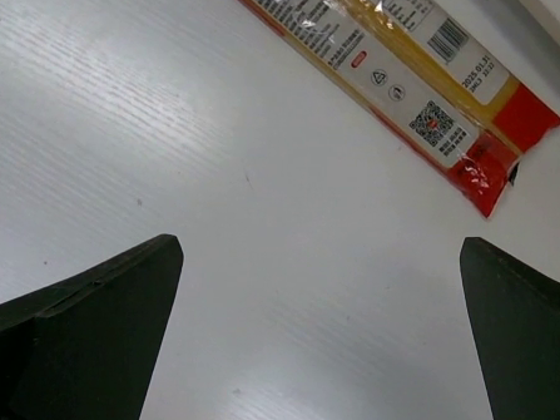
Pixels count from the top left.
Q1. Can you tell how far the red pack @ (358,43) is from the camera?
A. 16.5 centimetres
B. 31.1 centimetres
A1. B

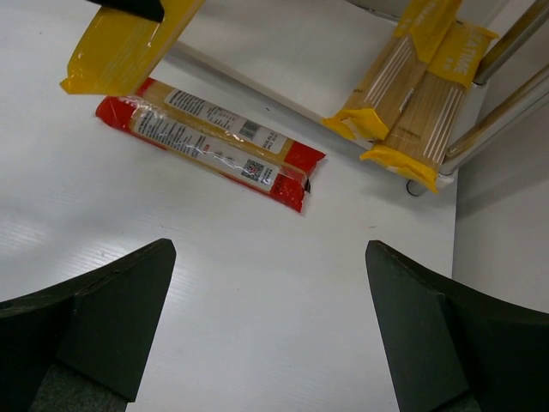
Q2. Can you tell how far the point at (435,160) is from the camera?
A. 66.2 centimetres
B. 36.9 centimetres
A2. B

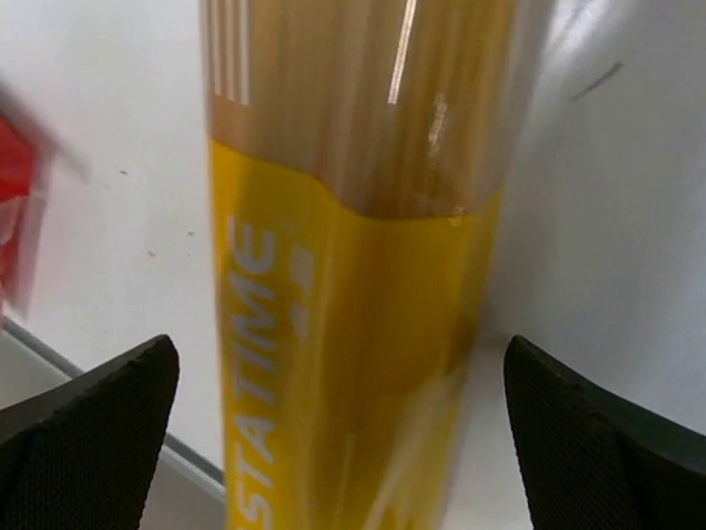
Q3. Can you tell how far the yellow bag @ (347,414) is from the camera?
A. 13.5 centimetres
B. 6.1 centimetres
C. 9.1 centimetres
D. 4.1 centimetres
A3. A

